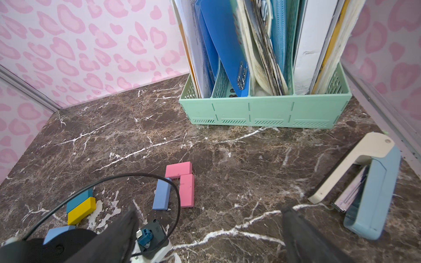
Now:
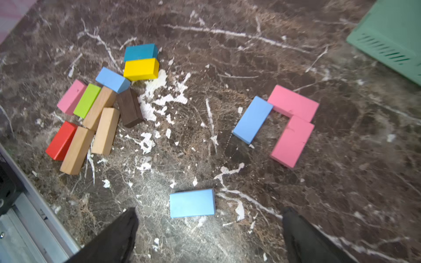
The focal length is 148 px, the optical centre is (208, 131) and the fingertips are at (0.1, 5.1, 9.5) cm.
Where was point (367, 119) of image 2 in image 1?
[216, 153]
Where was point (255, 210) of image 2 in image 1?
[186, 251]
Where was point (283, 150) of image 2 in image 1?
[183, 198]
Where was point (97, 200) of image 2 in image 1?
out of view
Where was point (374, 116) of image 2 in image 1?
[218, 149]
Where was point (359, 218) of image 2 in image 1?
[237, 206]
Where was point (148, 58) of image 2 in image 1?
[85, 200]
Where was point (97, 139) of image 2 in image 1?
out of view
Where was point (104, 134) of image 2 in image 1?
out of view
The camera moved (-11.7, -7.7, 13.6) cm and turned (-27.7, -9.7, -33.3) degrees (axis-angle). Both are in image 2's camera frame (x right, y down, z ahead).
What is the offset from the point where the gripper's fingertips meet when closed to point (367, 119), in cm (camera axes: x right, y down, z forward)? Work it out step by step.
Match in image 1: (216, 153)
Lens distortion: small
Corrected for the turn = (216, 153) rotated by (27.7, 9.7, 33.3) degrees = (248, 92)
Parallax in x = 248 - 367 = -119 px
Pixels from centre = 248 - 208 = 40 px
Depth = (focal length * move right - pixels from centre * move ahead) / parallax = (148 * (-11.7) - 40 * 13.6) / (-119) = (-1731.6 - 544) / (-119) = -2275.6 / (-119) = 19.1 cm
Right of the camera = (x - centre x) * depth / focal length = (367 - 208) * 19.1 / 148 = 20.5 cm
Down from the camera = (y - centre y) * depth / focal length = (119 - 131) * 19.1 / 148 = -1.5 cm
From the fingertips = (right, down, depth) - fingertips = (20.5, -1.5, 19.1) - (0.1, 5.1, 9.5) = (20.4, -6.6, 9.6) cm
Between the fingers? no
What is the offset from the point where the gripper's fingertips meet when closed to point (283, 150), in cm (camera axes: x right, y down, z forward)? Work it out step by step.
Match in image 1: (183, 198)
Lens distortion: small
Corrected for the turn = (183, 198) rotated by (27.7, 9.7, 33.3) degrees = (198, 110)
Parallax in x = 198 - 283 = -85 px
Pixels from centre = 198 - 208 = -10 px
Depth = (focal length * move right - pixels from centre * move ahead) / parallax = (148 * (-11.7) - (-10) * 13.6) / (-85) = (-1731.6 - (-136)) / (-85) = -1595.6 / (-85) = 18.8 cm
Right of the camera: about 9.6 cm
Down from the camera: about 2.2 cm
From the fingertips = (right, down, depth) - fingertips = (9.6, 2.2, 18.8) - (0.1, 5.1, 9.5) = (9.5, -2.9, 9.3) cm
Between the fingers? no
